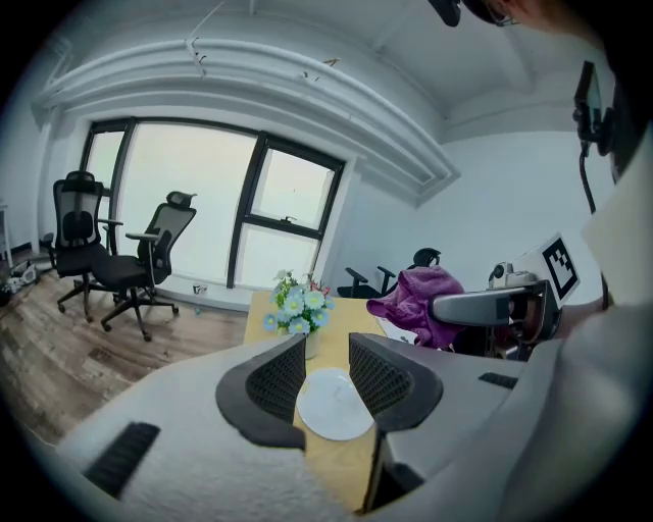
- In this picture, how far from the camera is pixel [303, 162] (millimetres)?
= 1495
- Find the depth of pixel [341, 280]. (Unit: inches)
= 67.2
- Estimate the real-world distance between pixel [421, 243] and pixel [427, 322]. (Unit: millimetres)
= 1875
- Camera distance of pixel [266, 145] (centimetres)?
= 127.8
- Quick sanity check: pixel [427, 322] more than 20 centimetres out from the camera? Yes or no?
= No
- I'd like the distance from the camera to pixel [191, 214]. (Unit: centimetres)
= 103.2
